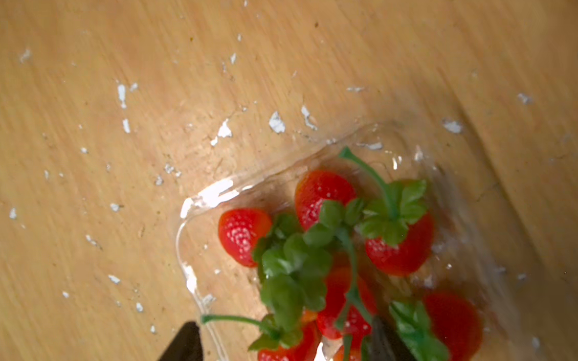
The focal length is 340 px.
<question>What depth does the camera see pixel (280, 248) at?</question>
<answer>approx. 13.7 cm</answer>
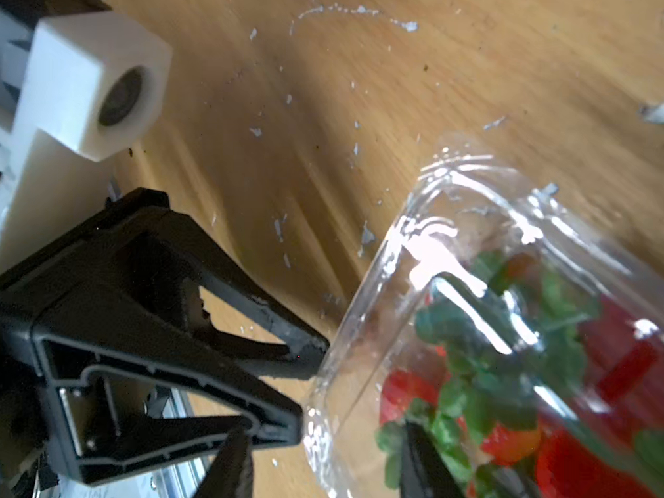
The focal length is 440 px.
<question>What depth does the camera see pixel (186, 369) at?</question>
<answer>approx. 13.4 cm</answer>
